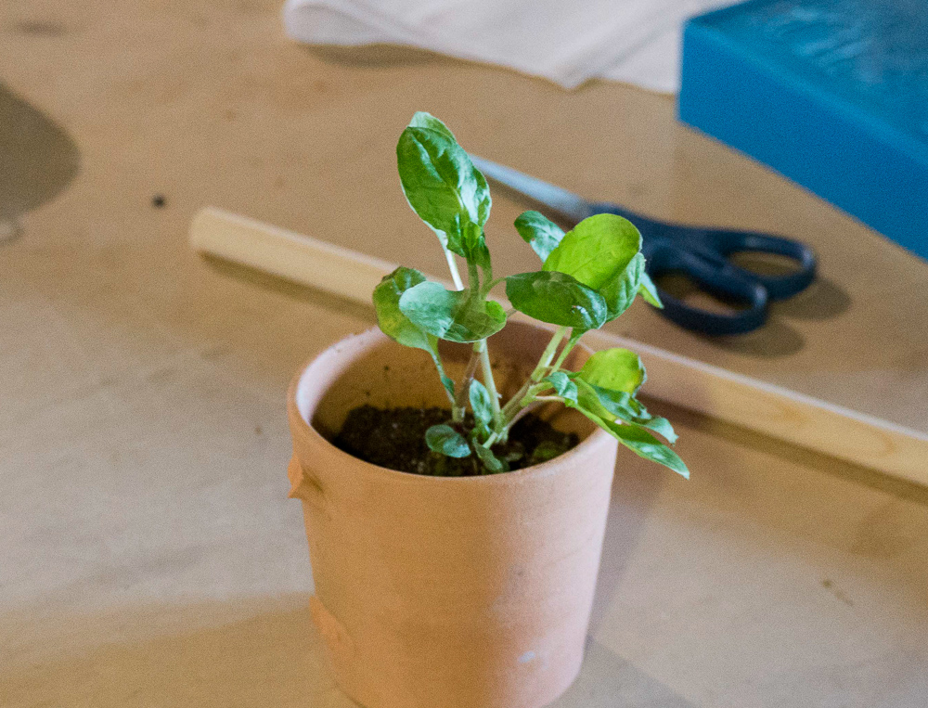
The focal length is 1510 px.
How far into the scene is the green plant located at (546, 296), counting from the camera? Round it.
17 in
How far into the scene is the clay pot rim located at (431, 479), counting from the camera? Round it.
18 in
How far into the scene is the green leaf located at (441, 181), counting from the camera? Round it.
18 in
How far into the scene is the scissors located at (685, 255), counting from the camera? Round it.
29 in
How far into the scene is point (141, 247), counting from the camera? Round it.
33 in
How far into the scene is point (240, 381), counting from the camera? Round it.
28 in
